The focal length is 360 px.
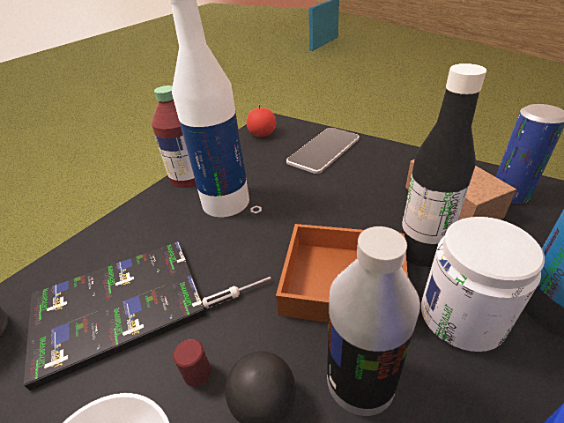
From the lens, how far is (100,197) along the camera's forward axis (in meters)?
1.713

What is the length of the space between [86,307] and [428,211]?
406 millimetres

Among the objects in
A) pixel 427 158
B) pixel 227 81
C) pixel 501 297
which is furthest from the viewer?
pixel 227 81

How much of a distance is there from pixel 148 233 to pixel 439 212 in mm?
396

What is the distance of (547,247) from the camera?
1.158ft

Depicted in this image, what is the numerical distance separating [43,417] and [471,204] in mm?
524

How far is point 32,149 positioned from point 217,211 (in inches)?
85.53

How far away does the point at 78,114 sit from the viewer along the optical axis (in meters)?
2.529

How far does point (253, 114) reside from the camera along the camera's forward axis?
2.318ft

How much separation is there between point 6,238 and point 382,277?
5.890ft

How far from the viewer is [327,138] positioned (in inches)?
27.51

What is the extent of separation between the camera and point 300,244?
1.593ft

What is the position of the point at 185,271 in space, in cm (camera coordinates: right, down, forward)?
(-12.1, 7.6, 45.0)

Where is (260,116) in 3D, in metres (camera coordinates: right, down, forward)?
(-0.042, -0.185, 0.700)

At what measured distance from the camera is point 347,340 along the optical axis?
0.256 meters

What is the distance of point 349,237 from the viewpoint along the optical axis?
0.459 metres

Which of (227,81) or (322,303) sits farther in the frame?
(227,81)

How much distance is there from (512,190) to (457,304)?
0.232m

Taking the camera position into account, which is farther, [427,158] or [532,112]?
[532,112]

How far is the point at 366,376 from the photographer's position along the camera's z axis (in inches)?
10.79

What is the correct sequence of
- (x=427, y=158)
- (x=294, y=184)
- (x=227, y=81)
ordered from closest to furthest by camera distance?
(x=427, y=158), (x=227, y=81), (x=294, y=184)

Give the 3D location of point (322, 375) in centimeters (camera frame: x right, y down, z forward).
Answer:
(3.9, 16.0, 35.0)

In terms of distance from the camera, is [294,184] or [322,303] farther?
[294,184]
